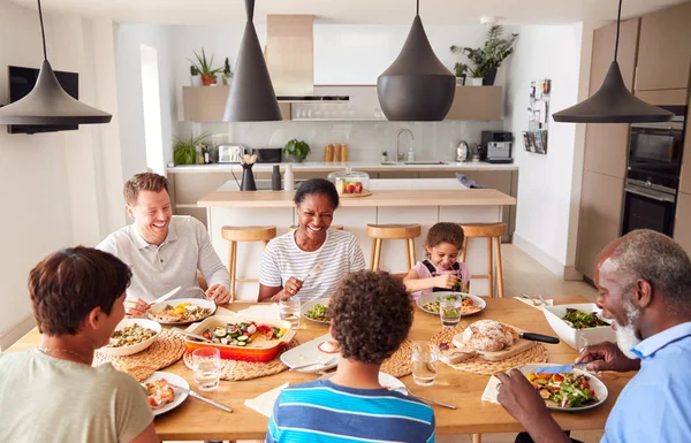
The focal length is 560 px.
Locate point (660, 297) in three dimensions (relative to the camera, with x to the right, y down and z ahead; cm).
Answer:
(78, 19, 138)

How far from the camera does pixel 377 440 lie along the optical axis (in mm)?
1221

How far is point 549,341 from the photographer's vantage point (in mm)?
1930

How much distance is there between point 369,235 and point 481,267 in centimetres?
103

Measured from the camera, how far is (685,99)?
156 inches

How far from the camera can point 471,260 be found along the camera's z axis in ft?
15.0

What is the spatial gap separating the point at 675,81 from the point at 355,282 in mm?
3805

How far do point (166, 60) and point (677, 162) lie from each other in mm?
5634

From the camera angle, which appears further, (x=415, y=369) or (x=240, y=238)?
(x=240, y=238)

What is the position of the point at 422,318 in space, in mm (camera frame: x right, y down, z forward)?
(315, 398, 2295)

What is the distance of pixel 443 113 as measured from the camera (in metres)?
2.32

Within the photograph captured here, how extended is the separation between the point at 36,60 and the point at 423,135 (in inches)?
188

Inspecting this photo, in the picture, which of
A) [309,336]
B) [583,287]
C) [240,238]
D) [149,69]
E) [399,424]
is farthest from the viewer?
[149,69]

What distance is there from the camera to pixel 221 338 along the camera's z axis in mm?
1937

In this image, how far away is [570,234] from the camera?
546cm

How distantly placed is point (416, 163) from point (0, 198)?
15.6ft

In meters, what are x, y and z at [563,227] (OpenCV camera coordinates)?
(2.17, 0.06, 5.56)

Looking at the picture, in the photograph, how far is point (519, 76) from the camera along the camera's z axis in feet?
22.5

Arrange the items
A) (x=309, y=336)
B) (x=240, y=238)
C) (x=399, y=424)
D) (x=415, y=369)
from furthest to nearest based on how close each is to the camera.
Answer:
(x=240, y=238) > (x=309, y=336) > (x=415, y=369) > (x=399, y=424)

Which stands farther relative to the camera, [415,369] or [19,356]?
[415,369]

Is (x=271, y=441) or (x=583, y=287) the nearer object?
(x=271, y=441)

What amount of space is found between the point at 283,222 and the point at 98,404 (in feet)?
10.8

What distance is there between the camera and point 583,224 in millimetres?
5379
